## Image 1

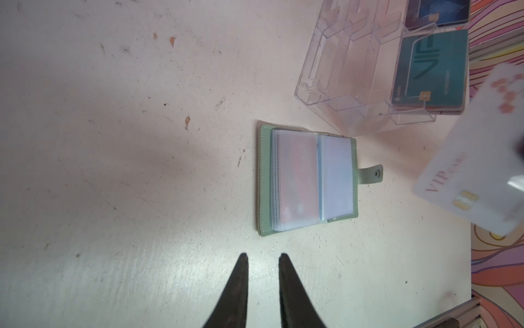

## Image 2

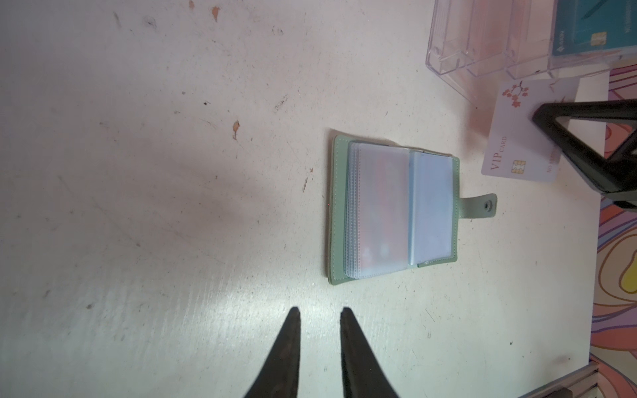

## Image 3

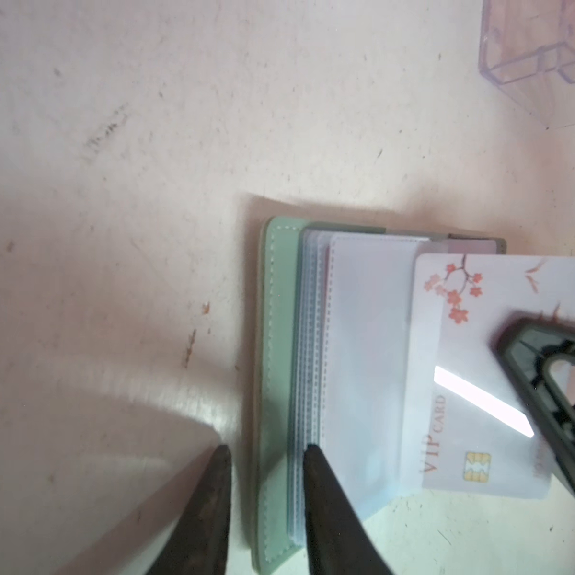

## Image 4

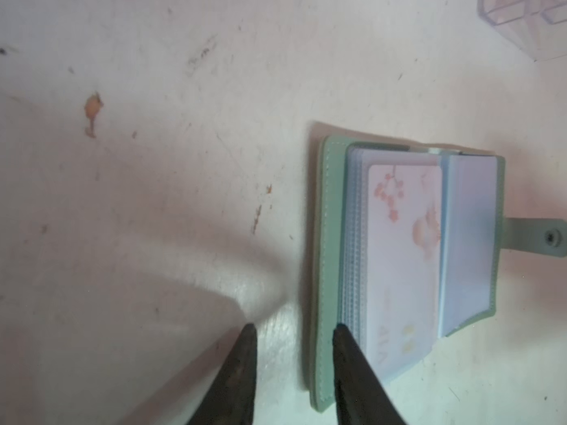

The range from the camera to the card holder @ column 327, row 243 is 10.7cm.
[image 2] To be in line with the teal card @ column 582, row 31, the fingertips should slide 20.0cm right.
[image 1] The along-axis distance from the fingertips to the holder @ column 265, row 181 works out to 9.6cm.
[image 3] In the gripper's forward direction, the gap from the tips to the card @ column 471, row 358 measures 2.9cm.
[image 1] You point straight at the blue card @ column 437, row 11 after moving 20.3cm right and 13.8cm up.
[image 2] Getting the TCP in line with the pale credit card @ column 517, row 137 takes 19.1cm right and 3.9cm up.
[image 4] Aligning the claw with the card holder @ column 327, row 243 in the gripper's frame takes 1.4cm right and 2.2cm up.
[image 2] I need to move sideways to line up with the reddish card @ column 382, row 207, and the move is 5.2cm right.
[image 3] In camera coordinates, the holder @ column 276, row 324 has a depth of 9.6cm.
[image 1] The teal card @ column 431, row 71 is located 24.5cm from the end effector's fingertips.
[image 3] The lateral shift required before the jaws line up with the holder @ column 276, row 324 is 0.4cm right.
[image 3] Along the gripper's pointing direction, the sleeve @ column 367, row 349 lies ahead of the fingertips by 2.5cm.
